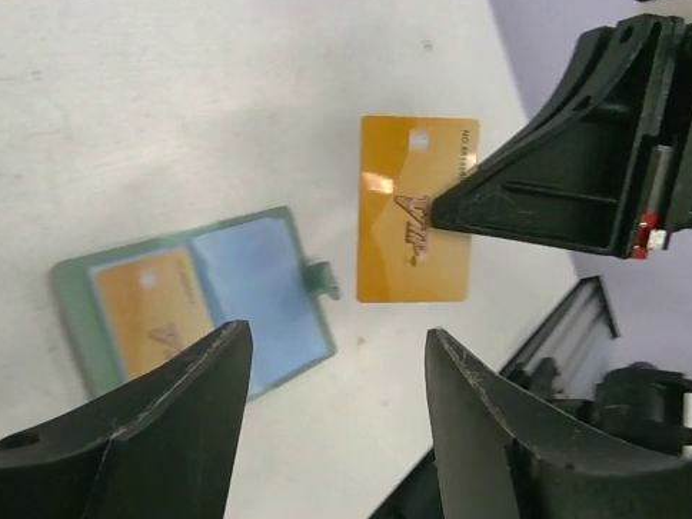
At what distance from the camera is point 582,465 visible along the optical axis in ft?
0.123

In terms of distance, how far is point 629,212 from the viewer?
0.771 feet

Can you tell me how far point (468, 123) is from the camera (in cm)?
24.7

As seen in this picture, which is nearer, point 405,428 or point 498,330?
point 405,428

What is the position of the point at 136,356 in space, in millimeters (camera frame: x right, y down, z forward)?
(-102, 47, 273)

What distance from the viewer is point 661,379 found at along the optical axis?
1.478ft

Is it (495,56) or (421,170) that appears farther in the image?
(495,56)

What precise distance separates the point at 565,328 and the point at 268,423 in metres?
0.447

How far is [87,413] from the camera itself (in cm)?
8.7

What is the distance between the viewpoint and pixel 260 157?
0.367 metres

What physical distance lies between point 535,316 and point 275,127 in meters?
0.377

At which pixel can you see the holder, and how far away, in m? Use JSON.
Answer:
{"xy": [265, 289], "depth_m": 0.337}

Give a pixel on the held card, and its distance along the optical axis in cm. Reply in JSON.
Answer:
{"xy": [415, 228], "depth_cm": 25.3}

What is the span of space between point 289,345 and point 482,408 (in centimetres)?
26.4

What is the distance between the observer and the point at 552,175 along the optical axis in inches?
9.68

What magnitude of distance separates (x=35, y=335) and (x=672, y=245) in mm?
702

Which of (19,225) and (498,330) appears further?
(498,330)

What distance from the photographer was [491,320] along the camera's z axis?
543 millimetres

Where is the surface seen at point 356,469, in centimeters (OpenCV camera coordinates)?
(0.7, 14.2, 37.7)
